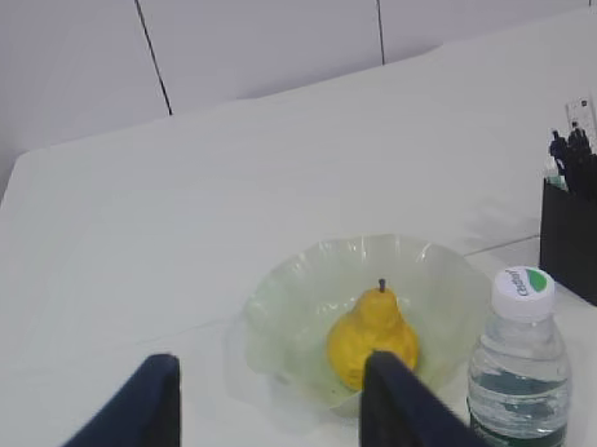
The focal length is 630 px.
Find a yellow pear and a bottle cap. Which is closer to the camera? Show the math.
Yellow pear: pixel (374, 326), depth: about 50.8 cm
Bottle cap: pixel (522, 290), depth: about 35.5 cm
Compare the depths: 35.5 < 50.8
Answer: bottle cap
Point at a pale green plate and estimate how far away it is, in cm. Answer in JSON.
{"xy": [301, 297], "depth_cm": 62.5}
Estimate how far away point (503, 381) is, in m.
0.37
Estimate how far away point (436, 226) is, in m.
0.73
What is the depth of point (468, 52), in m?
1.12
